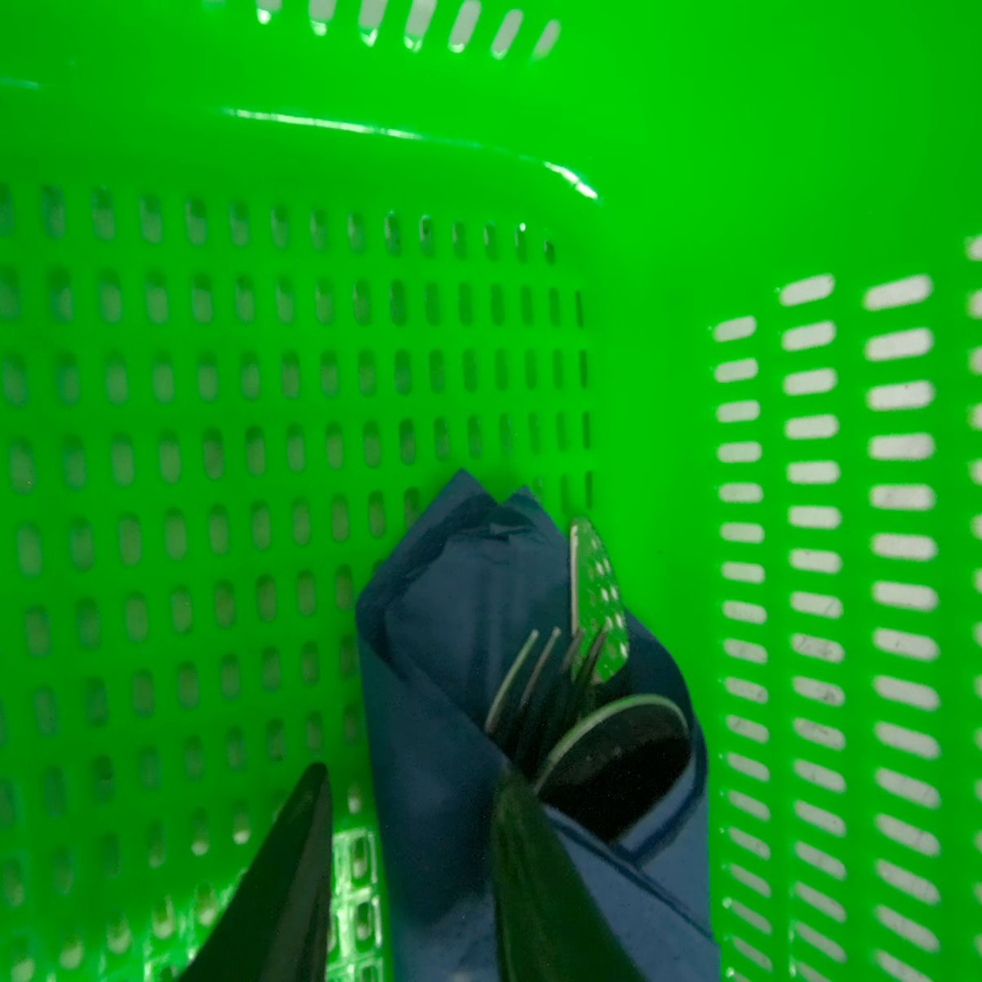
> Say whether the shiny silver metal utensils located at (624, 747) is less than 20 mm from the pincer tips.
No
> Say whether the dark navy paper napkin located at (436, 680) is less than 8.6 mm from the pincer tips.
No
